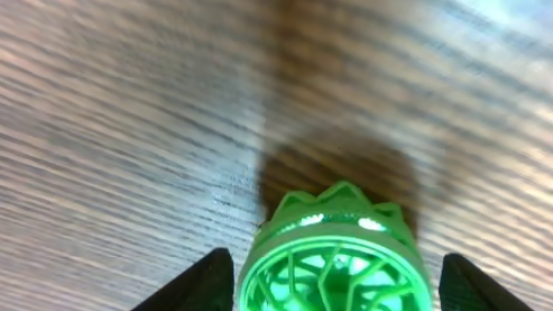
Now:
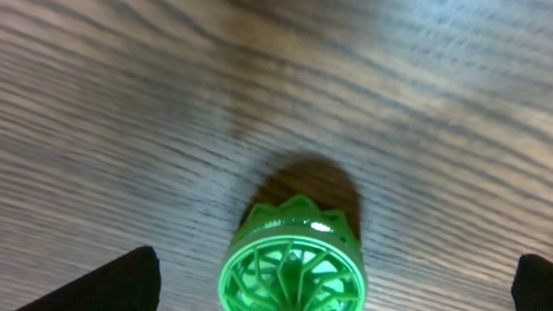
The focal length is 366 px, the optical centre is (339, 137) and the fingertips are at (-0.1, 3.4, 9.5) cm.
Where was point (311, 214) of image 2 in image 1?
[360, 208]
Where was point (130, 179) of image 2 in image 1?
[132, 155]
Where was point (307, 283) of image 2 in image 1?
[358, 299]
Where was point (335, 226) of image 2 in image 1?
[392, 224]
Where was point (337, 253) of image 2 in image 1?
[398, 261]
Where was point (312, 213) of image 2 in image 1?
[361, 207]
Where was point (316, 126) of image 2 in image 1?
[372, 93]
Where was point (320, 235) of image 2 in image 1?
[374, 236]
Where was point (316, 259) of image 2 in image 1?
[371, 269]
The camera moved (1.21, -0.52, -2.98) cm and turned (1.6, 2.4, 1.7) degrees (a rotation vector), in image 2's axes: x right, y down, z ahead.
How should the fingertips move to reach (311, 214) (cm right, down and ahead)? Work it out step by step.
In image 1: (360, 208)
Lens distortion: small
Corrected for the turn = (360, 208) rotated by (-1.6, -2.4, -1.7) degrees = (347, 218)
Shift in x = 347 - 311 = 36 px
Pixels from centre = 347 - 339 = 8 px
Depth = (focal length × move right - pixels from centre × move ahead) / shift = (366 × 1.21 - 8 × (-2.98)) / 36 = (442.86 - (-23.84)) / 36 = 466.7 / 36 = 13.0 cm
Right of the camera = (x - centre x) × depth / focal length = (311 - 339) × 13.0 / 366 = -1.0 cm
Down from the camera = (y - centre y) × depth / focal length = (214 - 137) × 13.0 / 366 = 2.7 cm
From the fingertips = (right, down, depth) - fingertips = (-1.0, 2.7, 13.0) - (-0.1, 3.4, 9.5) = (-0.9, -0.7, 3.5) cm
Would the fingertips close on that exact spot? no
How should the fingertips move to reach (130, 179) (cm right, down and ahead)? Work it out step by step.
In image 1: (132, 155)
Lens distortion: small
Corrected for the turn = (132, 155) rotated by (-1.6, -2.4, -1.7) degrees = (112, 172)
Shift in x = 112 - 130 = -18 px
Pixels from centre = 112 - 339 = -227 px
Depth = (focal length × move right - pixels from centre × move ahead) / shift = (366 × 1.21 - (-227) × (-2.98)) / (-18) = (442.86 - 676.46) / (-18) = -233.6 / (-18) = 13.0 cm
Right of the camera = (x - centre x) × depth / focal length = (130 - 339) × 13.0 / 366 = -7.4 cm
Down from the camera = (y - centre y) × depth / focal length = (179 - 137) × 13.0 / 366 = 1.5 cm
From the fingertips = (right, down, depth) - fingertips = (-7.4, 1.5, 13.0) - (-0.1, 3.4, 9.5) = (-7.3, -1.9, 3.5) cm
Would the fingertips close on that exact spot? no
